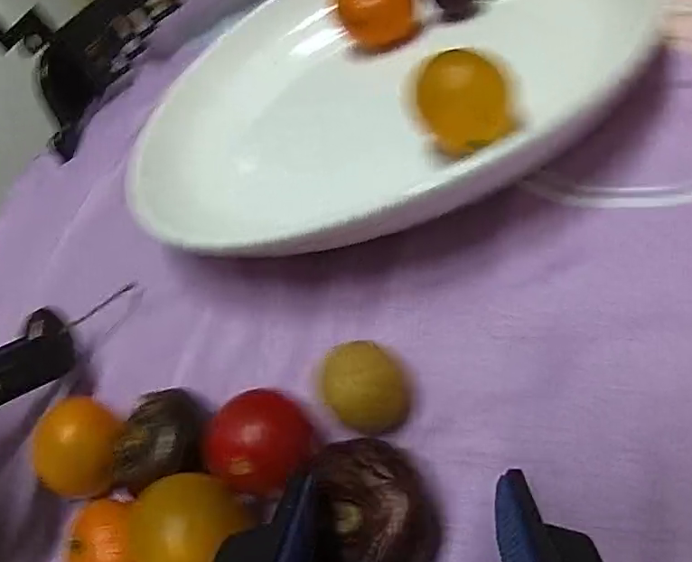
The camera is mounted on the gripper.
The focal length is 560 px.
Input: How far are the dark brown fruit at (376, 516) and point (331, 143) from each other?
a: 18.6 inches
b: 6.7 inches
c: 4.0 inches
d: 11.2 inches
Output: b
Input: How far are point (445, 352) and point (434, 317) from each other, in inches?
Output: 0.5 inches.
Input: How far are point (632, 560) and point (430, 521) from each other?
a: 6.0 inches
b: 3.5 inches
c: 10.3 inches
d: 2.0 inches
Output: d
Input: How far are point (302, 29) and point (408, 426) from each other?
a: 19.7 inches
b: 5.6 inches
c: 10.5 inches
d: 37.1 inches
Output: c
Input: Give the depth of the dark brown fruit at (376, 516) relative to the camera.
a: 4.4 inches
b: 7.4 inches
Output: a
Input: How much farther than point (408, 426) is point (331, 143) from the camera?
a: 3.6 inches
b: 7.2 inches
Output: a
Input: Please tell me the depth of point (445, 352) as seen from the camera.
a: 3.5 inches
b: 6.1 inches
c: 2.0 inches
Output: b
Input: In terms of distance to the camera, which is greater: point (430, 521) or point (434, 317)?
a: point (434, 317)
b: point (430, 521)
Output: a
